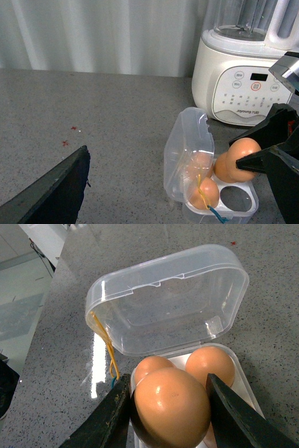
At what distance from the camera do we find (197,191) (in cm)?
26.2

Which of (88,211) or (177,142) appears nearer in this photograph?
(177,142)

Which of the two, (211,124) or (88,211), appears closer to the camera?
(88,211)

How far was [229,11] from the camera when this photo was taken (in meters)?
0.47

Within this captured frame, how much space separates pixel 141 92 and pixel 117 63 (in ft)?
0.48

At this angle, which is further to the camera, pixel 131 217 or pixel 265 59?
pixel 265 59

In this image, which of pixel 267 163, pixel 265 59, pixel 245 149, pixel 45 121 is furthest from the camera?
pixel 45 121

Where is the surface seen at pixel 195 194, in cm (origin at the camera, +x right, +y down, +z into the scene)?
(5.8, 10.3, 26.8)

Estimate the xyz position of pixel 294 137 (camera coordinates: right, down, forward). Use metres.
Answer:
(0.144, 0.026, 0.206)

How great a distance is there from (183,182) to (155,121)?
247 millimetres

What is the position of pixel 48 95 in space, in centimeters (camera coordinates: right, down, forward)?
(-26.5, -4.3, 56.8)

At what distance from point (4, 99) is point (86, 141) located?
278mm

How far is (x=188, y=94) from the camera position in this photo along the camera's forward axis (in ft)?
1.99

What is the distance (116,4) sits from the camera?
0.58 m

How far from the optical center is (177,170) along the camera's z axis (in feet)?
0.81

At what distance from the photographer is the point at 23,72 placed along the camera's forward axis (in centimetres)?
68.5

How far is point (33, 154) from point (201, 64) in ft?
1.22

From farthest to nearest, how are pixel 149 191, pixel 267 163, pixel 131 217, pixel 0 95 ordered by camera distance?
pixel 0 95 > pixel 149 191 > pixel 131 217 > pixel 267 163

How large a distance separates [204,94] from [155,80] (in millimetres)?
258

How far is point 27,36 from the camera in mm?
647

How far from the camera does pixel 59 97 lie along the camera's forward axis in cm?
56.2

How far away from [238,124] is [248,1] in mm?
267

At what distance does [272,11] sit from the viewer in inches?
15.88
